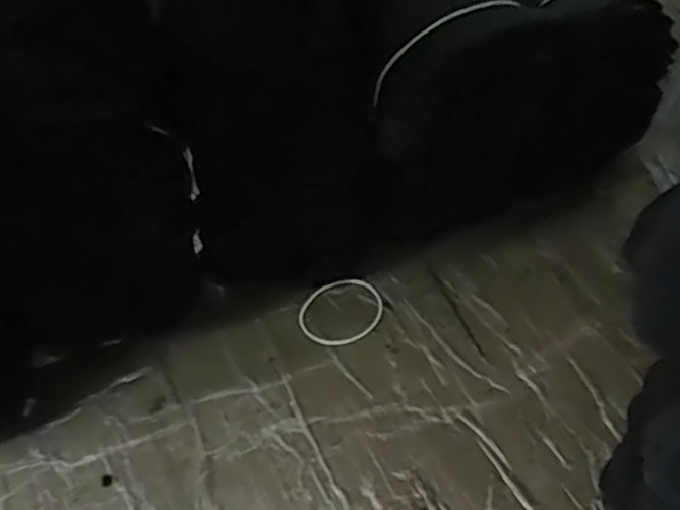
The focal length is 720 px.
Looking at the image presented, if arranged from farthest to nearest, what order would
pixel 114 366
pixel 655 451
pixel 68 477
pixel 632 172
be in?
pixel 632 172
pixel 114 366
pixel 68 477
pixel 655 451

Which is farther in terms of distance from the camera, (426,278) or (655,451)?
(426,278)

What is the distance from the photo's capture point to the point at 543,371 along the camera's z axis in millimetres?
439

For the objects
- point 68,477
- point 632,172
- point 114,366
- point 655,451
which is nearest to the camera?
point 655,451

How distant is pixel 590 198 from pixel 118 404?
1.173 ft

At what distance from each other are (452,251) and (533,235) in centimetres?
6.2

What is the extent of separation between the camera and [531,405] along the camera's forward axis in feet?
1.396

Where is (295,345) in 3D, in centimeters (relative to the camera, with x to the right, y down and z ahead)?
(-2.9, 5.9, 46.9)

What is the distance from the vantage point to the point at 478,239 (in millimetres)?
508

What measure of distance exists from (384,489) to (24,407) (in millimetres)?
227

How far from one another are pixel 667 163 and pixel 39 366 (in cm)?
46.3

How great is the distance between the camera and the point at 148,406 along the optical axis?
0.449m

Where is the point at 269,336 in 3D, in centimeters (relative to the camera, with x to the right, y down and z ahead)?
(-4.6, 5.4, 47.5)

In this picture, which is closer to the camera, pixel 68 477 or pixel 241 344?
pixel 68 477

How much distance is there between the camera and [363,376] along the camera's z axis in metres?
0.451

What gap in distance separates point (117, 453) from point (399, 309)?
19.6 centimetres

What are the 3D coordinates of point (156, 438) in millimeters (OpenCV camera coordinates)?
(-109, 109, 435)

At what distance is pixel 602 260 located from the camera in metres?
0.491

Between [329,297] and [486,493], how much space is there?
16.5 centimetres

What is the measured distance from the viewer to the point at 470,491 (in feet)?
1.303

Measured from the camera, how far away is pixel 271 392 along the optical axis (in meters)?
0.448

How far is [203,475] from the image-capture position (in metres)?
0.418
